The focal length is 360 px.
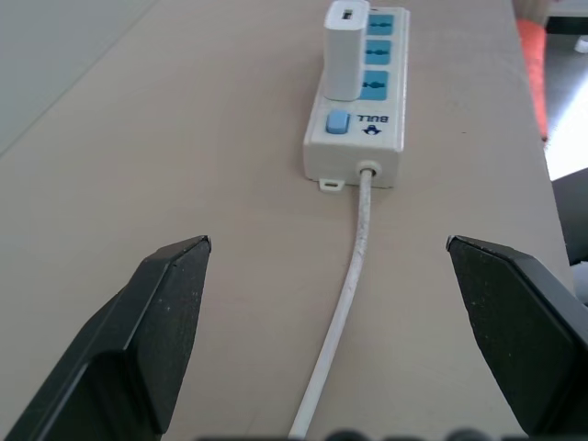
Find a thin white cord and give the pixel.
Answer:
(351, 292)

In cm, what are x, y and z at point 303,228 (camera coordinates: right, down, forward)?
(0.6, 0.4, 21.8)

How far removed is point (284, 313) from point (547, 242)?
147 millimetres

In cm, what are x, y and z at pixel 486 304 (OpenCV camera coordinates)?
(4.5, 1.9, 8.4)

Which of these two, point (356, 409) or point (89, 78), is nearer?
point (356, 409)

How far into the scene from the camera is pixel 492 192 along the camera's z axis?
0.719ft

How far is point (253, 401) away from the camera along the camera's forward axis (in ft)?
0.529

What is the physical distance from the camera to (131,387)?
62mm

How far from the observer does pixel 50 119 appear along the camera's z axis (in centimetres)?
29.8

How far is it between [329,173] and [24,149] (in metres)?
0.241

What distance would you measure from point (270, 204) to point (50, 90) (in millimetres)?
255

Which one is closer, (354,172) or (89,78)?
(354,172)

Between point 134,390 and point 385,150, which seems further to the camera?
point 385,150

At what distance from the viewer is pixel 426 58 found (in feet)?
0.986

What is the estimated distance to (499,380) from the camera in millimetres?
78

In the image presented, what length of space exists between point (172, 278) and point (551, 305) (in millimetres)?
71

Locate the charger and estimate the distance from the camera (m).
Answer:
[345,49], 0.198 m

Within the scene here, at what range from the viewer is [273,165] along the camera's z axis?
24.9 centimetres

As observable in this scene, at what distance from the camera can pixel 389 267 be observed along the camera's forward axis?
0.195 metres
